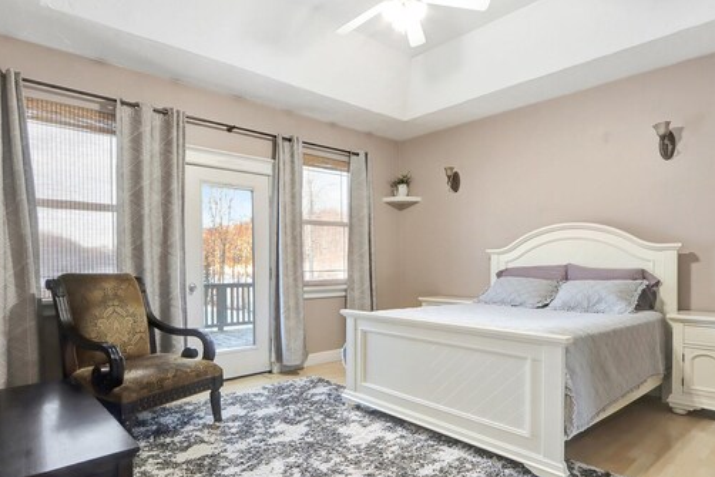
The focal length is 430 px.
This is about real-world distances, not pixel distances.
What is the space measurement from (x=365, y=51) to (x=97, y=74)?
2.31 meters

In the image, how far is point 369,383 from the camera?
3.05 meters

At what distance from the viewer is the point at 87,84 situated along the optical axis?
10.2 ft

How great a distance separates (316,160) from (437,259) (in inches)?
71.4

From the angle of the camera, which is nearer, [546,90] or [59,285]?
[59,285]

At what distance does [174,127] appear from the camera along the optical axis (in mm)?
3448

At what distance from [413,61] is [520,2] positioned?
1194 millimetres

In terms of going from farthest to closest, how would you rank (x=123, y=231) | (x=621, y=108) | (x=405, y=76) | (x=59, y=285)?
(x=405, y=76) → (x=621, y=108) → (x=123, y=231) → (x=59, y=285)

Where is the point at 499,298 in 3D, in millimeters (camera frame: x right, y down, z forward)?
(1242, 536, 3886)

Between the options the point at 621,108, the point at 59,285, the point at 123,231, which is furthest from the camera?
the point at 621,108

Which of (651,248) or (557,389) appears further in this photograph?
(651,248)

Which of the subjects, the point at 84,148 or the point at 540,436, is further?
the point at 84,148

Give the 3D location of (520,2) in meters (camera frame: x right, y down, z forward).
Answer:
(1.29, -1.89, 3.63)

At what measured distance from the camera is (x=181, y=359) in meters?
2.81

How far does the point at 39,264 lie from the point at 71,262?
0.20m

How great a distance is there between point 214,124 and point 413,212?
2608mm

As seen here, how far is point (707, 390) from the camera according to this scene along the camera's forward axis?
310 centimetres

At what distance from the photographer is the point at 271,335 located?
416 cm

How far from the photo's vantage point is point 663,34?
3.14 meters

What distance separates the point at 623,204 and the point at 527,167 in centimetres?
92

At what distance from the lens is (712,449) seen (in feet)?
8.54

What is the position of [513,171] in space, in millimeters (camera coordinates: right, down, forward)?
(1568, -671, 4519)

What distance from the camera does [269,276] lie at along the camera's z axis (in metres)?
4.18
